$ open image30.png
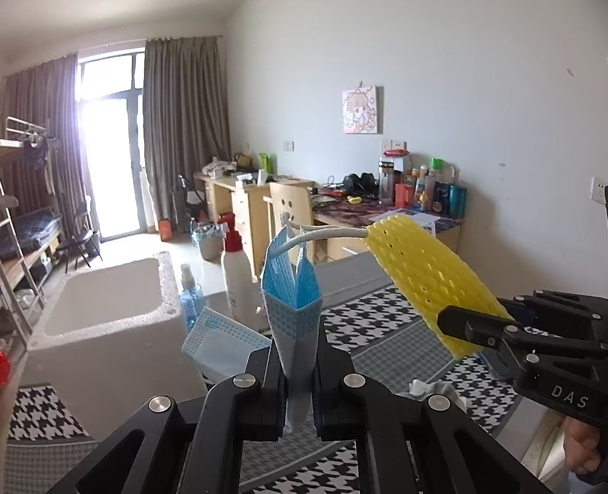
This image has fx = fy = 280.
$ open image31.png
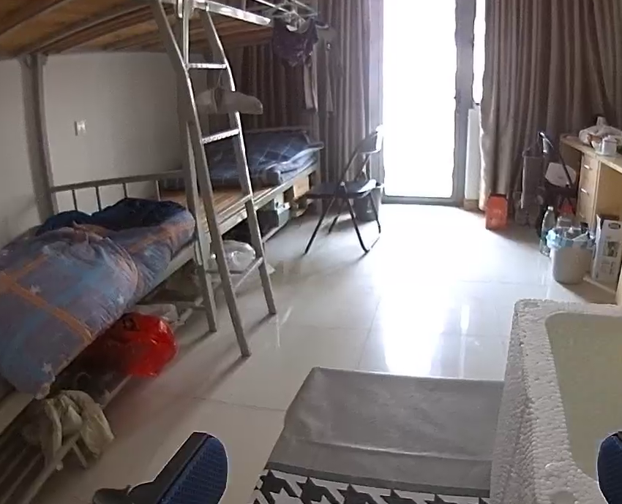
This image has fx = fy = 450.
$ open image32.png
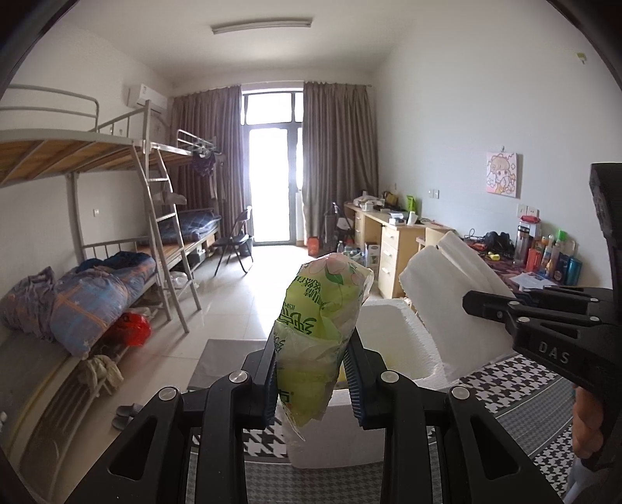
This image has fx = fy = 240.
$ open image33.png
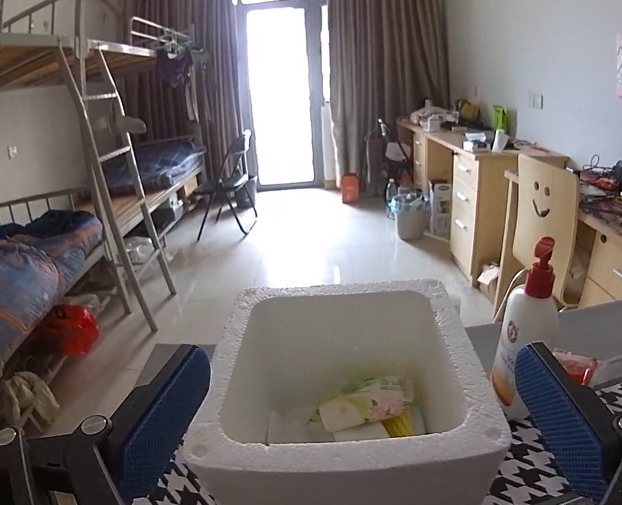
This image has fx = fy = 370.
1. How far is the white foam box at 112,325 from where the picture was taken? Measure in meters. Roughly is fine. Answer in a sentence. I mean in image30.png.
Judging by eye, the white foam box at 112,325 is 0.2 metres from the camera.
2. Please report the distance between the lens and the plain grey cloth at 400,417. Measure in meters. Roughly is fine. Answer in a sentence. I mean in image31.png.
The plain grey cloth at 400,417 has a depth from the camera of 0.4 metres.
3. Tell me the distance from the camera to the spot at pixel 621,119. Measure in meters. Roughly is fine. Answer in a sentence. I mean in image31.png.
Looking through the camera, the spot at pixel 621,119 is about 2.8 metres away.
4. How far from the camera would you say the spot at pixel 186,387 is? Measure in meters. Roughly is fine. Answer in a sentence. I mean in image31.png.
The distance between the lens and the spot at pixel 186,387 is 1.6 metres.
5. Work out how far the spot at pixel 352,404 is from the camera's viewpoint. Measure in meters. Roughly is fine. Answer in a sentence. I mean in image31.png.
From the lens, the spot at pixel 352,404 is about 0.4 metres away.
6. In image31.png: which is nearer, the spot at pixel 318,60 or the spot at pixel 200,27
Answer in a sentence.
Of the spot at pixel 318,60 and the spot at pixel 200,27, the one in front from the camera's view is the spot at pixel 200,27.
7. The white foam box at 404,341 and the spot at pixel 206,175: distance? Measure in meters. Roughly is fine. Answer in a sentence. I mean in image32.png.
The white foam box at 404,341 and the spot at pixel 206,175 sit about 2.8 metres from each other.
